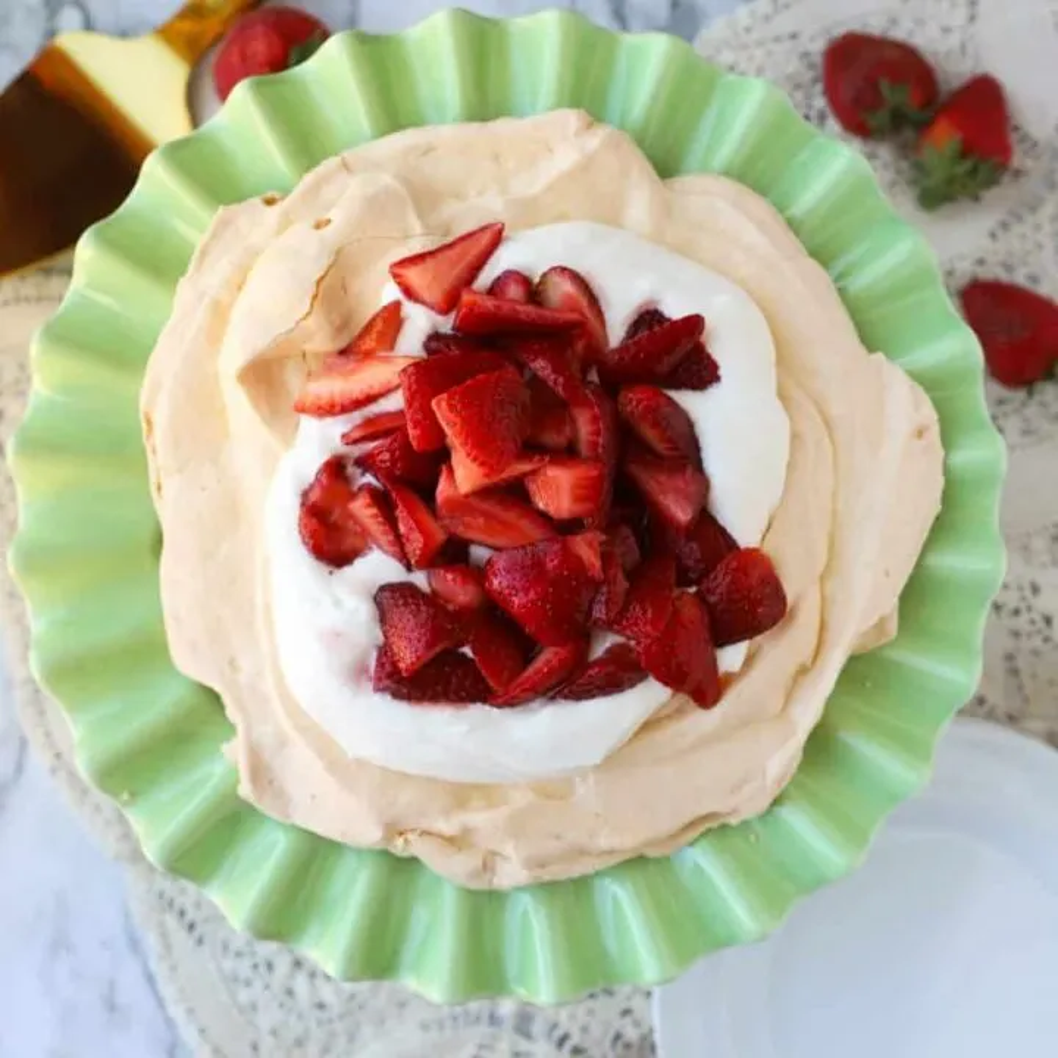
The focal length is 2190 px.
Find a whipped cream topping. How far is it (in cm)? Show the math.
Pixel: (348, 606)
Opposite edges: (340, 742), (732, 284)
Span in the image = √((732 - 340)² + (742 - 284)²) = 603 px
Physical span ≈ 16.9 cm
Depth = focal length × physical span / span in the image = 2190 × 16.9 / 603 = 61.4 cm
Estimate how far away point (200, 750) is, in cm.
64.3
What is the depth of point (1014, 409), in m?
0.75
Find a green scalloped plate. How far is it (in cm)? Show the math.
Pixel: (187, 717)
Opposite edges: (459, 997), (495, 27)
Span in the image = √((495 - 459)² + (997 - 27)²) = 971 px
Physical span ≈ 28.6 cm
Depth = focal length × physical span / span in the image = 2190 × 28.6 / 971 = 64.5 cm
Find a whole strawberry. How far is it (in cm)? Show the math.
Pixel: (964, 144)
Opposite edges: (930, 209), (995, 80)
Span in the image = √((995 - 930)² + (209 - 80)²) = 144 px
Physical span ≈ 4.9 cm
Depth = focal length × physical span / span in the image = 2190 × 4.9 / 144 = 74.5 cm
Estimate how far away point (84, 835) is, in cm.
75.7
